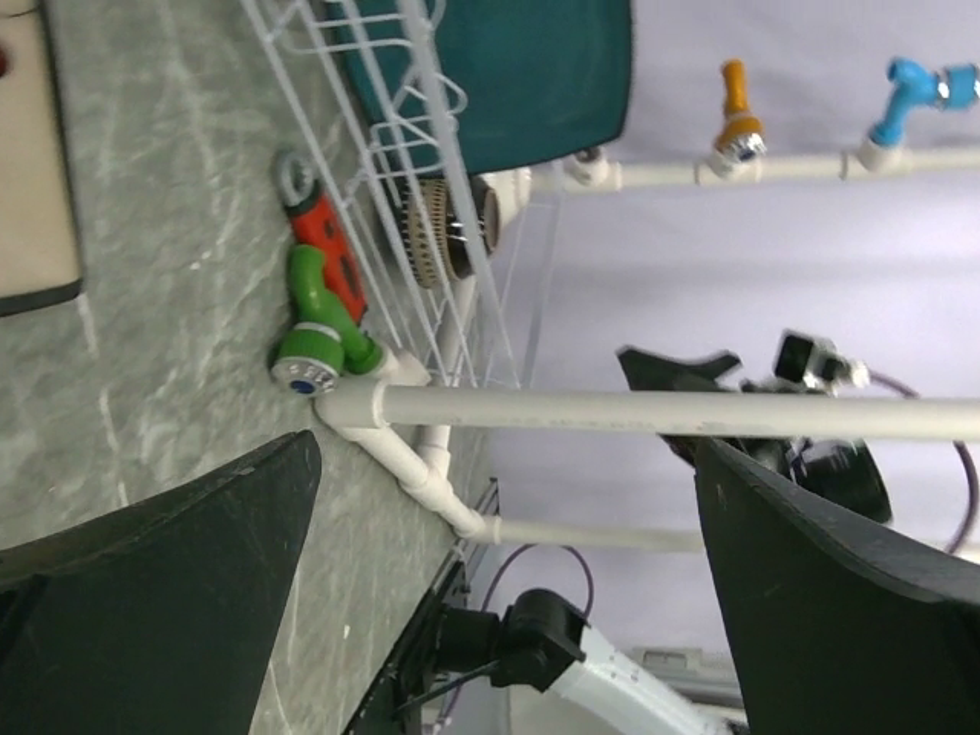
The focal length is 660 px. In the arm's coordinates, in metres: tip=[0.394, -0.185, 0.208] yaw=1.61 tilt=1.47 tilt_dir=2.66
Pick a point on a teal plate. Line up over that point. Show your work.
Teal plate: at (535, 54)
Going straight down, the gripper lands: left of the picture
Offset right in the picture ≈ 0.232 m
Offset up in the picture ≈ 0.262 m
Picture right, in the arm's axes = (cos(yaw), sin(yaw)) = (cos(1.61), sin(1.61)) = (-0.039, 0.999)
Picture up, in the arm's axes = (-sin(yaw), cos(yaw)) = (-0.999, -0.039)
Move = offset right · picture right + offset up · picture up = 0.232 · (-0.039, 0.999) + 0.262 · (-0.999, -0.039) = (-0.271, 0.222) m
Target = tip + move = (0.394, -0.185) + (-0.271, 0.222) = (0.123, 0.037) m
Distance to move = √((-0.271)² + 0.222²) = 0.350 m
Lined up already (within 0.02 m)? 0.350 ≥ 0.02, so no
